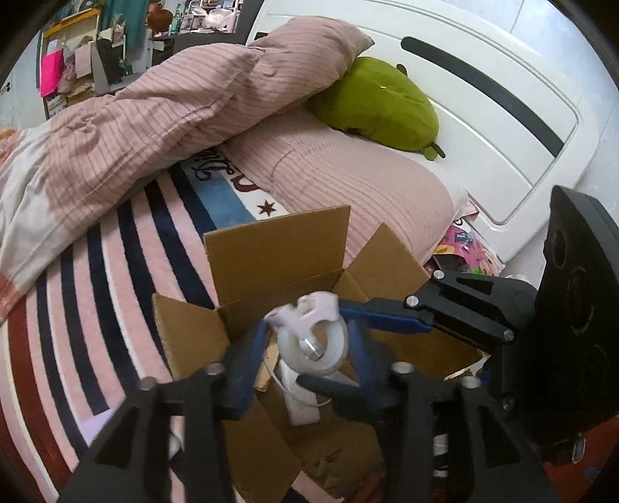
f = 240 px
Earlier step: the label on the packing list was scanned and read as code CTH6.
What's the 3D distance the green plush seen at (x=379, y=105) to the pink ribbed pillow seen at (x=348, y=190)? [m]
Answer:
0.247
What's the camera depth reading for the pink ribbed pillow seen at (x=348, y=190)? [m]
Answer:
0.368
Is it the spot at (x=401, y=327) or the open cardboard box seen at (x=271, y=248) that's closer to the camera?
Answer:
spot at (x=401, y=327)
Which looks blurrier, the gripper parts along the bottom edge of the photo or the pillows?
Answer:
The gripper parts
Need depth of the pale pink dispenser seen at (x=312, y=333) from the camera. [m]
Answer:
0.109
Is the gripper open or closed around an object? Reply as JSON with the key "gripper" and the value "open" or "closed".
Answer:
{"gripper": "closed"}
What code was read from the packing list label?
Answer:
CTH6
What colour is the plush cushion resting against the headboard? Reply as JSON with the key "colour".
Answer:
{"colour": "green"}
